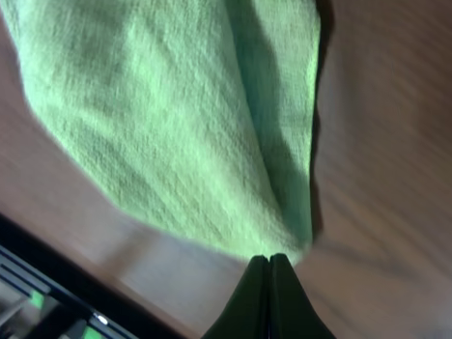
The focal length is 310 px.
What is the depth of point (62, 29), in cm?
11.8
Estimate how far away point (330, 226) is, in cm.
19.1
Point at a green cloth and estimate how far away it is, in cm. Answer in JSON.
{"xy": [169, 73], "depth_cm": 13.8}
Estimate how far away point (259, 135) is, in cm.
16.6
